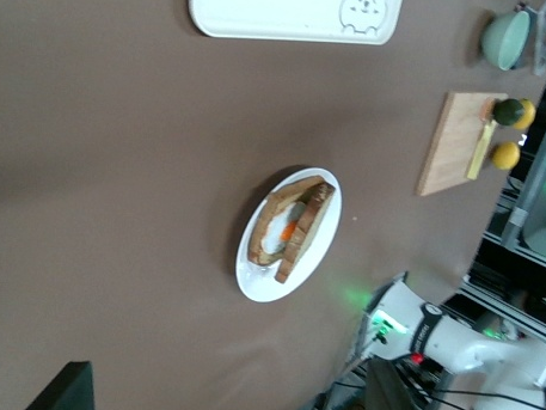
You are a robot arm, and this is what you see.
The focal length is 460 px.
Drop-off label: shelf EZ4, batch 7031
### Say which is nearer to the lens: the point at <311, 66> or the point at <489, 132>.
point at <311, 66>

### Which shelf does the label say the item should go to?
The item should go to shelf EZ4.

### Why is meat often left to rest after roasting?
So it keeps its juices

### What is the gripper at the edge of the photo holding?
The gripper isn't holding anything.

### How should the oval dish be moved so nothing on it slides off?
Keep it level and move slowly

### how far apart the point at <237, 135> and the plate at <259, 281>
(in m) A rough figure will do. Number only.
0.25

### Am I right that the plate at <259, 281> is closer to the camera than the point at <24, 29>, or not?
No

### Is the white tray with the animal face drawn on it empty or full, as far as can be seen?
Empty

